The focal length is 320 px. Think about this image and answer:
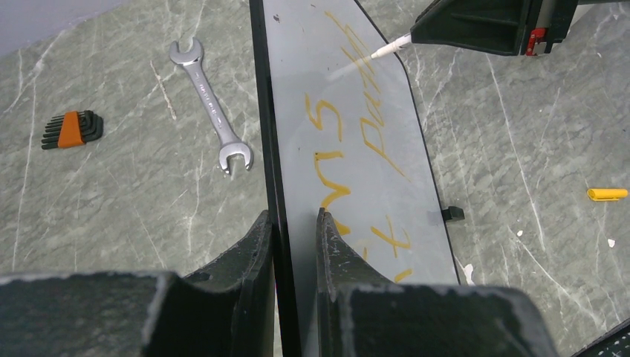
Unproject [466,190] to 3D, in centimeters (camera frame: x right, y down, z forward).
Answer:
(19.1, 1.2, 39.9)

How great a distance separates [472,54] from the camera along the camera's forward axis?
45.0cm

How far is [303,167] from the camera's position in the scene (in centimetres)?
14.7

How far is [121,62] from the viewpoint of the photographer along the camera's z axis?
459 millimetres

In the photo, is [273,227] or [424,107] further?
[424,107]

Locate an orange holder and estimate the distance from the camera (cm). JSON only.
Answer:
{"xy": [72, 128], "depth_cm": 42.2}

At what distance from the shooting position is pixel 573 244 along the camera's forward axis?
37.9 cm

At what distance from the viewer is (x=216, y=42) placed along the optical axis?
18.29 inches

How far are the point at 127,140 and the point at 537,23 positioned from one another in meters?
0.454

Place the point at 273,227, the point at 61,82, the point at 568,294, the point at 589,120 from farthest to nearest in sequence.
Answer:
the point at 61,82 → the point at 589,120 → the point at 568,294 → the point at 273,227

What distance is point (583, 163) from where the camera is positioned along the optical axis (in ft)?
1.327

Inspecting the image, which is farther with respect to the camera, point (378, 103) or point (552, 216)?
point (552, 216)

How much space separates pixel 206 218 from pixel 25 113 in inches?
12.00

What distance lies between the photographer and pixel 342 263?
8.6cm

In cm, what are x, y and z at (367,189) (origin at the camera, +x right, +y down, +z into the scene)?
(3.4, 0.5, 20.4)

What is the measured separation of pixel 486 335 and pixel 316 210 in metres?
0.117

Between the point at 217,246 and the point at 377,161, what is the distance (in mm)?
242

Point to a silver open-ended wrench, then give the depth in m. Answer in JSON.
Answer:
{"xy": [211, 104], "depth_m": 0.435}

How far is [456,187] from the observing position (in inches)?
15.75
